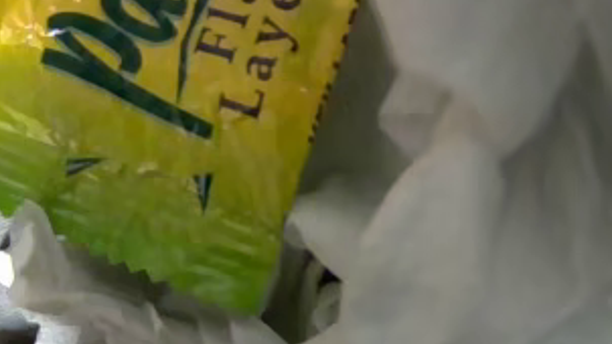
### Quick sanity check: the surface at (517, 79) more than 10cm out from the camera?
no

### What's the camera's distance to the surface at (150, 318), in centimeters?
8.0

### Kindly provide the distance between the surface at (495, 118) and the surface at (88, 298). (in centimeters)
5.2

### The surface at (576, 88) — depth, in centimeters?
7.9

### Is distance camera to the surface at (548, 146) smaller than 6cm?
no

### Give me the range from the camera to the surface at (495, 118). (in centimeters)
7.4

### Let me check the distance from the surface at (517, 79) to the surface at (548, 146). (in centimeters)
1.0

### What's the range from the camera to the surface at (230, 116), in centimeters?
7.3

